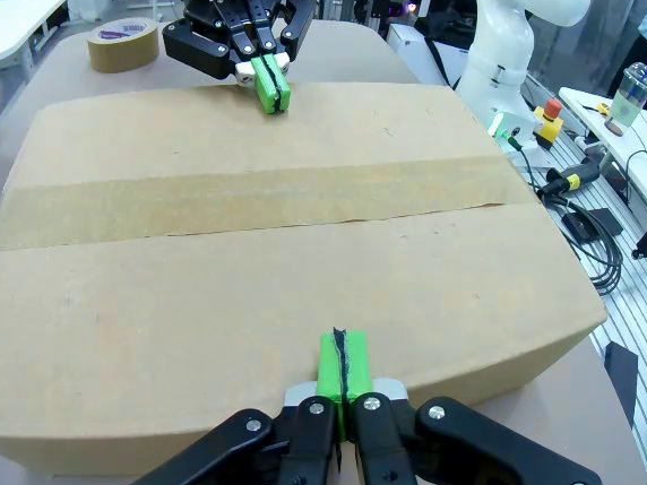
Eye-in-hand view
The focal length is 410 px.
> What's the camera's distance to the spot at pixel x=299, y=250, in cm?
19.1 cm
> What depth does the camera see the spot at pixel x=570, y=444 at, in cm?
25.2 cm
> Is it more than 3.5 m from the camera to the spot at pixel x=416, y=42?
no
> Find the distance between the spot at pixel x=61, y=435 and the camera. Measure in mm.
121 mm
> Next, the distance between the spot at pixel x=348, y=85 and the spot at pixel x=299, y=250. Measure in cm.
17.5 cm
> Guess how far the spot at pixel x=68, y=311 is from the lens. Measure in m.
0.150 m
